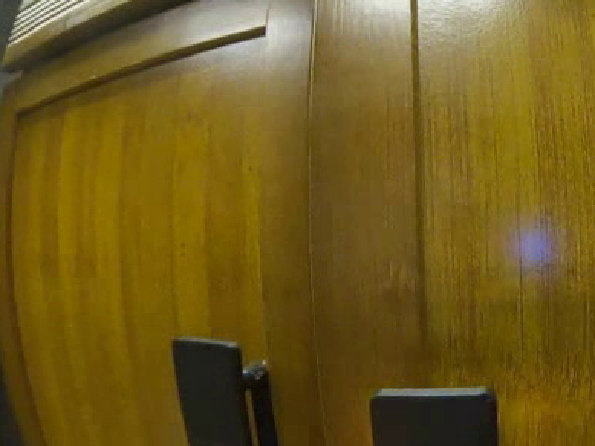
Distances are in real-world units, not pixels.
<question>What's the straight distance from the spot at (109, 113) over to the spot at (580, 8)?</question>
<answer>22.3 centimeters</answer>
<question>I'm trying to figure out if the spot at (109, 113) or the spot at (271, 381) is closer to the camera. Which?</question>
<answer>the spot at (271, 381)</answer>
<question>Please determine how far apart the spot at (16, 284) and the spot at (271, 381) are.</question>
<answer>20.3 centimeters</answer>
